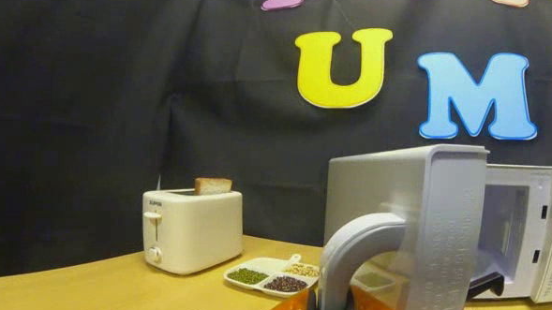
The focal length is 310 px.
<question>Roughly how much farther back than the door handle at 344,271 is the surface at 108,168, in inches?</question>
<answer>28.9 inches</answer>
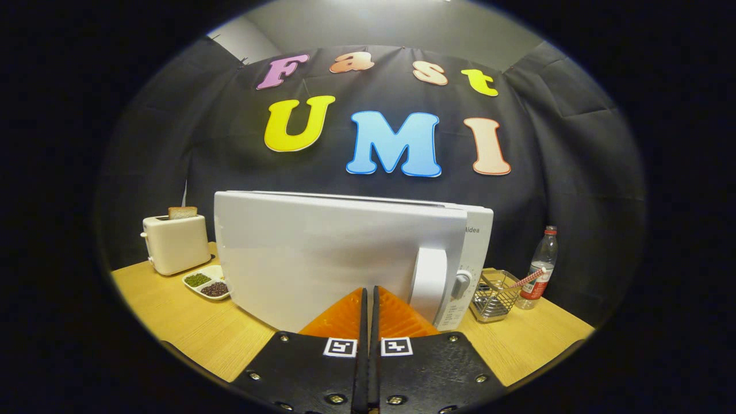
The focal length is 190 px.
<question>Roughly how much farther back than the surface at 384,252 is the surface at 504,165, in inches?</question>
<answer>16.5 inches</answer>
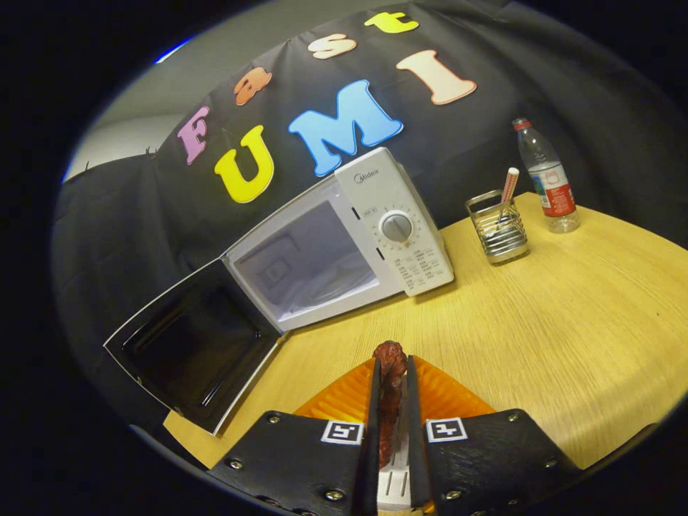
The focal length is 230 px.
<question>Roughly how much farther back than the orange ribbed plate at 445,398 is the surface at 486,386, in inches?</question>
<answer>2.1 inches</answer>
